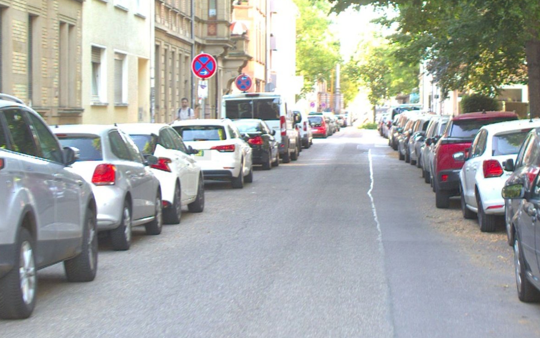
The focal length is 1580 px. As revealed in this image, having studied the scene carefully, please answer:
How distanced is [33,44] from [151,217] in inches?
533

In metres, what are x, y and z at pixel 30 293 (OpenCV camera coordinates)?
(-1.75, 0.90, 11.47)

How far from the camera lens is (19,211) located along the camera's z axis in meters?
11.4

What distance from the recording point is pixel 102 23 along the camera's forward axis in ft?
127

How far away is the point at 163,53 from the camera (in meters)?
49.5

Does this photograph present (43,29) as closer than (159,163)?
No

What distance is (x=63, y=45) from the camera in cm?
3433

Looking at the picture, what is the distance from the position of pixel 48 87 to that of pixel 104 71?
5.19 metres

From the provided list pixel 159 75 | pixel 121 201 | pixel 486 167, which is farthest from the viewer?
pixel 159 75

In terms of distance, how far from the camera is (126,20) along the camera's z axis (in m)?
42.1

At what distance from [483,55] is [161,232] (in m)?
53.0

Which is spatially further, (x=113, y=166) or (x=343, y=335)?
(x=113, y=166)

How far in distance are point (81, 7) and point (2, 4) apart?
7029 millimetres

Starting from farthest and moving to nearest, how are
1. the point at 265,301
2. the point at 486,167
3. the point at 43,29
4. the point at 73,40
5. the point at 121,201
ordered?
the point at 73,40, the point at 43,29, the point at 486,167, the point at 121,201, the point at 265,301

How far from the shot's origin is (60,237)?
12578 millimetres

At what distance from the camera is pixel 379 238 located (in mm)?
19576

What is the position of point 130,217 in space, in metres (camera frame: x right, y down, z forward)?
(-1.55, 0.54, 17.63)

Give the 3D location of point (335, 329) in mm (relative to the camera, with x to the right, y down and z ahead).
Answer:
(469, 1150, 11405)

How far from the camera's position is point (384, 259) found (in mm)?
16825

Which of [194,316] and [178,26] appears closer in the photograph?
[194,316]

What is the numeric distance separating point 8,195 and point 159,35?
3722cm

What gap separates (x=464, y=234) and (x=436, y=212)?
353cm

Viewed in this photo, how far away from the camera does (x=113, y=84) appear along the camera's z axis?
41.4 m
